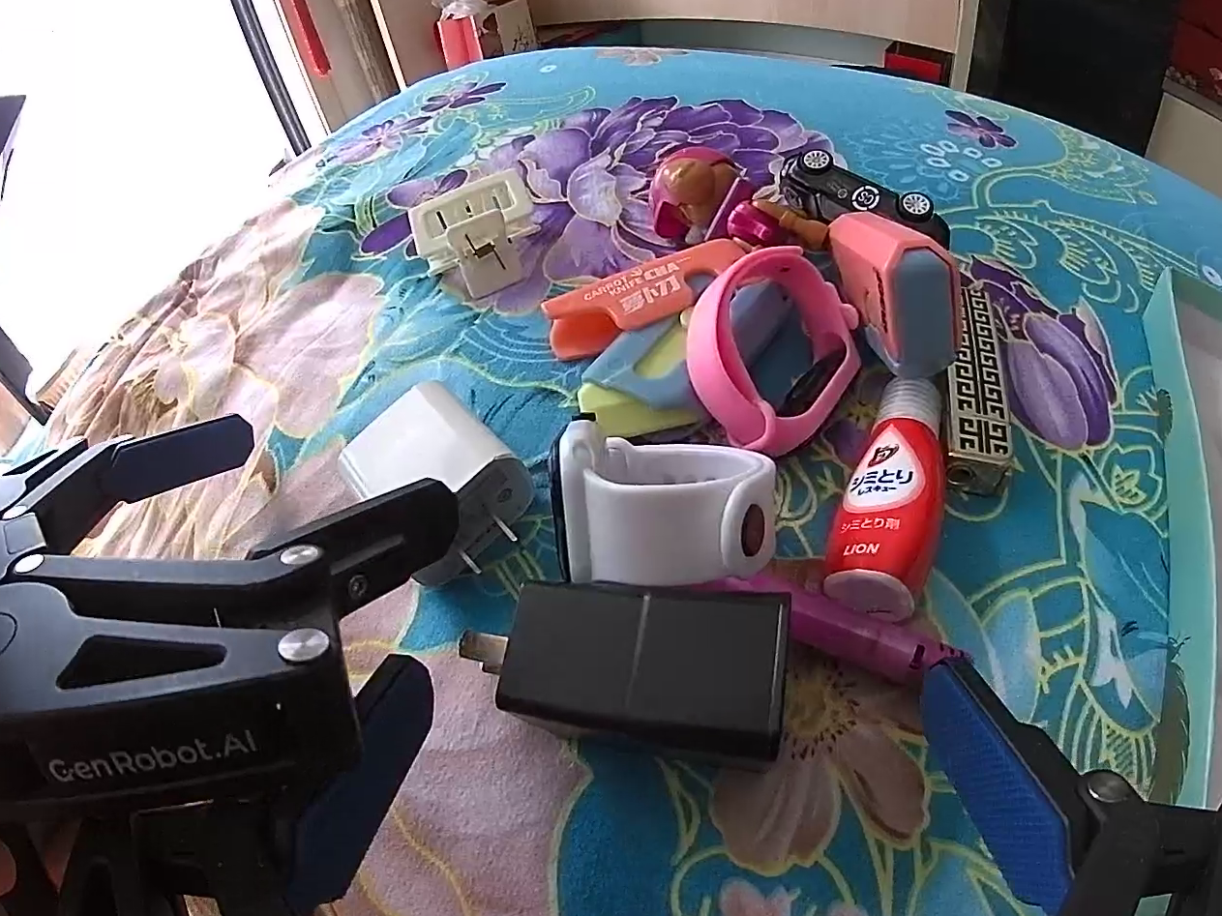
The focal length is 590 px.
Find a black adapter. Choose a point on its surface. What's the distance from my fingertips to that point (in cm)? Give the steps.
Where the fingertips would meet: at (676, 656), depth ≈ 12.9 cm
Black adapter: at (671, 667), depth ≈ 9.6 cm
Forward = object depth - fingertip depth = 9.6 - 12.9 = -3.3 cm
Right of the fingertips ≈ -0.1 cm
Down from the fingertips ≈ -0.7 cm
Distance = sqrt(forward^2 + right^2 + down^2) = sqrt((-3.3)^2 + (-0.1)^2 + (-0.7)^2) = 3.4 cm
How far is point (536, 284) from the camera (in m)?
0.217
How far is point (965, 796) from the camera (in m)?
0.085
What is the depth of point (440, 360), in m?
0.197
